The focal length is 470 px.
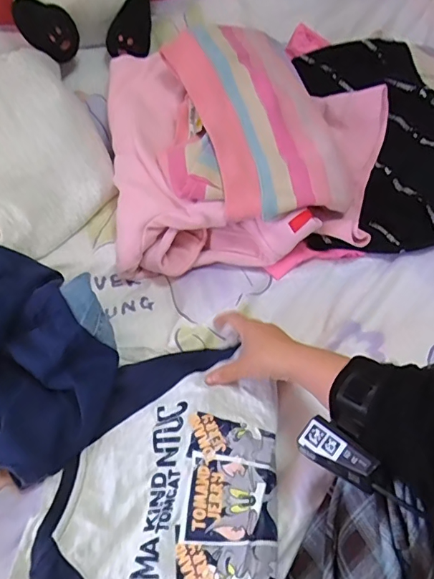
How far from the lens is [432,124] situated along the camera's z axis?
2.283 ft

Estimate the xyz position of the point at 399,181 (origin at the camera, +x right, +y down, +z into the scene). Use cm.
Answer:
(25.8, -15.3, 66.8)

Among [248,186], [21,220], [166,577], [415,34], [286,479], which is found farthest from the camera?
[415,34]

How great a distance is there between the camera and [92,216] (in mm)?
745

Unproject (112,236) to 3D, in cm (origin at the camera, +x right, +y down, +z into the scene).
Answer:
(-16.0, -8.1, 71.7)

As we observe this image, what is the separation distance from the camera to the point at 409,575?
35.6 centimetres

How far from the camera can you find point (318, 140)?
64.1 centimetres

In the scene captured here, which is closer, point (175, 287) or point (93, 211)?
point (175, 287)

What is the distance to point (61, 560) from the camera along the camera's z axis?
44.6cm

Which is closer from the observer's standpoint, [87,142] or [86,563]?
[86,563]

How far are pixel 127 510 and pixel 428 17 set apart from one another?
3.608 ft

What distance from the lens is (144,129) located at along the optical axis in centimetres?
70.1

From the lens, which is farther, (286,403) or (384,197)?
(384,197)

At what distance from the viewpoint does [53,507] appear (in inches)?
18.96

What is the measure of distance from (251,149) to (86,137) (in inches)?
11.07

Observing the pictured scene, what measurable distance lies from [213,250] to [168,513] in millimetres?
342

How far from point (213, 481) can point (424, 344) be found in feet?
0.995

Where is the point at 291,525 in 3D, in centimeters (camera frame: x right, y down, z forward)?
(7.3, 23.0, 45.9)

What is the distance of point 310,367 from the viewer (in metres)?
0.451

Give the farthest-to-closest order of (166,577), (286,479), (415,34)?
(415,34) > (286,479) > (166,577)

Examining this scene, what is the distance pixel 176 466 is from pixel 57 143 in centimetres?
51.0

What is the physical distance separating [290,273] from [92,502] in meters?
0.373

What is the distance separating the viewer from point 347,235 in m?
0.619
